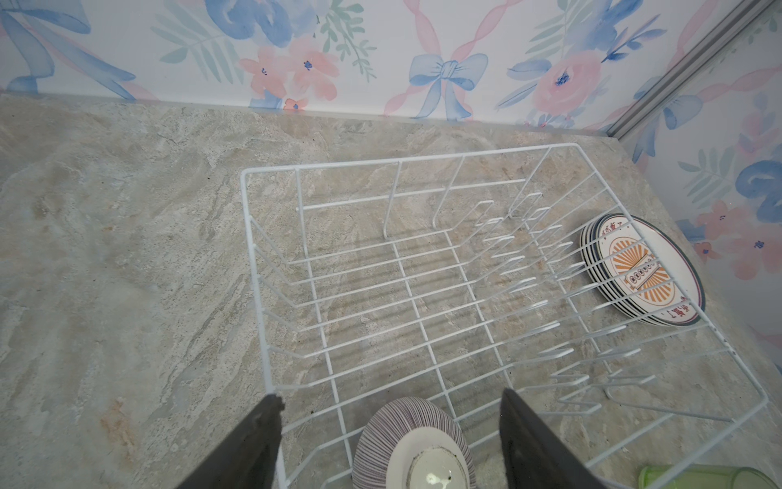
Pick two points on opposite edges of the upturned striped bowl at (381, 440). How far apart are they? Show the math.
Physical size ≈ 9.6 cm
Edge pixels: (358, 442), (466, 442)
Apparent size = 466 − 358 = 108 px
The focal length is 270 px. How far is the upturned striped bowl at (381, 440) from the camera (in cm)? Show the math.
Depth = focal length × physical size ÷ apparent size = 270 × 9.6 ÷ 108 = 24.0 cm
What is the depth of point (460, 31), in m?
0.434
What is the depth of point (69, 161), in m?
0.335
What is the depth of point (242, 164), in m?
0.389
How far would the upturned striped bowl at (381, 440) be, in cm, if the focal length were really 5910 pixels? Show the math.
Depth = focal length × physical size ÷ apparent size = 5910 × 9.6 ÷ 108 = 525.3 cm
